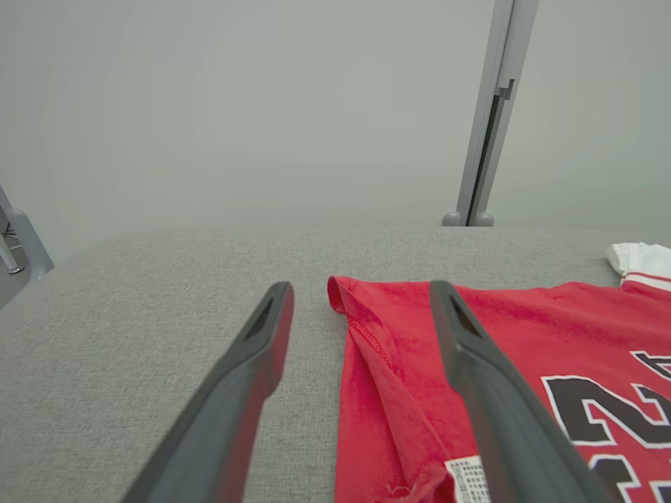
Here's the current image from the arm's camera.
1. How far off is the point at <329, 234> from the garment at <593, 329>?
The distance is about 27.7 cm.
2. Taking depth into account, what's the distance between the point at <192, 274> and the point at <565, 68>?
Best guess: 70.3 cm.
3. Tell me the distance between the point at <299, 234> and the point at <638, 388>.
That's roughly 34.0 cm.
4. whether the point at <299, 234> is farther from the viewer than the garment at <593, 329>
yes
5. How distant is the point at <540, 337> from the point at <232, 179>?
66.5 cm or so.
